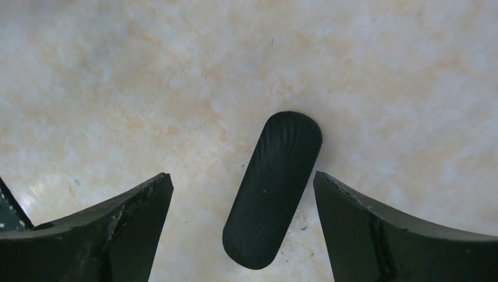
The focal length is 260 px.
Q1. How wide does the hand have to open to take the closed black oblong case?
A1. ~0.059 m

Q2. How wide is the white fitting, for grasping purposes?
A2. Not in frame

